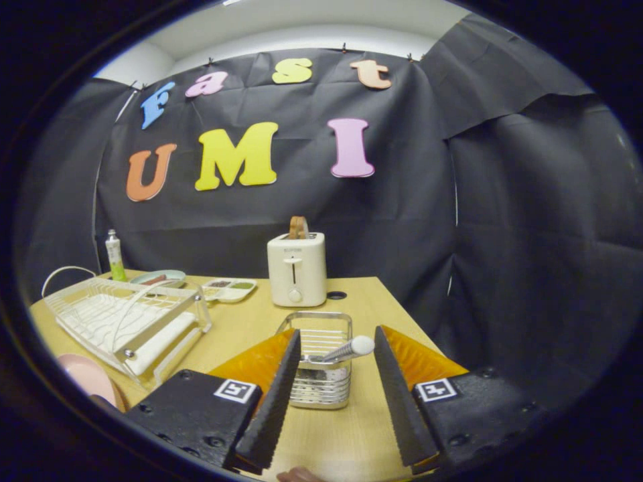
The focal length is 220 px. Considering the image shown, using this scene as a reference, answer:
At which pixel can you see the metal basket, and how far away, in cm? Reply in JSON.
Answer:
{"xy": [319, 385], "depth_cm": 14.8}

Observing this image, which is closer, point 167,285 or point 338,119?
point 167,285

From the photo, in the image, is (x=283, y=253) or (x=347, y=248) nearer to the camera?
(x=283, y=253)

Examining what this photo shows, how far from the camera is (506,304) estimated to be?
46.0 cm

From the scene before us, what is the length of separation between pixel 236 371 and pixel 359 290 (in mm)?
470

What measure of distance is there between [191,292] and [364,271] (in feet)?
2.023

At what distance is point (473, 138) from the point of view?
569 millimetres

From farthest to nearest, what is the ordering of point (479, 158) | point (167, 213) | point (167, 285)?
point (167, 213) → point (479, 158) → point (167, 285)

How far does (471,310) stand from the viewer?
635mm

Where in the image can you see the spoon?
(343, 350)

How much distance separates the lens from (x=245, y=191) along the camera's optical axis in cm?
76.6

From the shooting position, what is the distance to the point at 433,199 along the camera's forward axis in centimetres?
77.1

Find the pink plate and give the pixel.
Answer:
(88, 378)

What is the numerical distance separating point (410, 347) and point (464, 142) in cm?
90.0

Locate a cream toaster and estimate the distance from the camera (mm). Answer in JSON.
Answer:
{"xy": [297, 268], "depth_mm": 423}

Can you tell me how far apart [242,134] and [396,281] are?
3.055ft

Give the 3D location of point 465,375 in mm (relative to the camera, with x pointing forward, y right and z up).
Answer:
(59, 61, -68)

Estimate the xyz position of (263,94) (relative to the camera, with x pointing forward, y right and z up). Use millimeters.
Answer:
(734, -285, 774)

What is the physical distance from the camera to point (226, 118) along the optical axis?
2.415ft

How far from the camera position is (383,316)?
1.189ft

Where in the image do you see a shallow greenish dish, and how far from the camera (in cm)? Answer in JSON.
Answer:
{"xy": [158, 276], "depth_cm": 58.5}

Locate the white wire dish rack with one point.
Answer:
(125, 321)

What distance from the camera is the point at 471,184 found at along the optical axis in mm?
645
